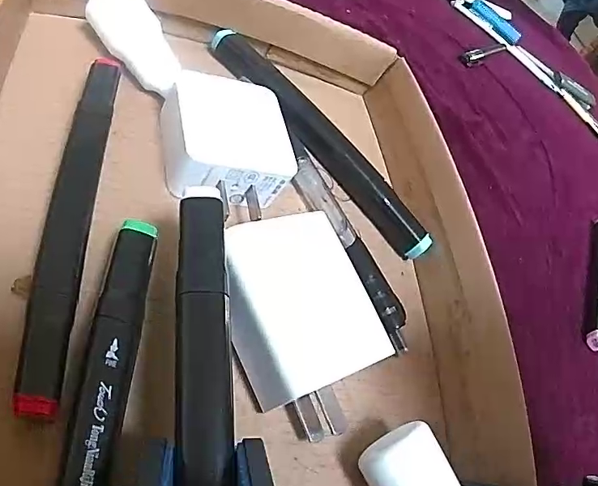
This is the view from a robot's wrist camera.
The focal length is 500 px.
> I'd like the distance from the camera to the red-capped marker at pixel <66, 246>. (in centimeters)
13.7
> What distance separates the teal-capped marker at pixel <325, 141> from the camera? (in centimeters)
23.0
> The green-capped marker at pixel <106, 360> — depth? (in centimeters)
12.3
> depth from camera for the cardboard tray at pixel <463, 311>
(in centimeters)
21.2
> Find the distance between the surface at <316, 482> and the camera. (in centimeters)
15.3
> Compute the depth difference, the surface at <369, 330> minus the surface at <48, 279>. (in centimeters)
3.2
